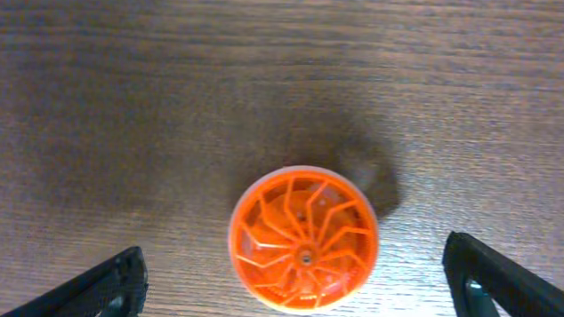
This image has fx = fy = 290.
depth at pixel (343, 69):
12.0 centimetres
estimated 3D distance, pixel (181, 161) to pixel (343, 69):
7.8 centimetres
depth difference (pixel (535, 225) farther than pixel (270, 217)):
2.1 centimetres
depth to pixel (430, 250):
12.1 centimetres
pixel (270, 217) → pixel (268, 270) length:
1.9 centimetres
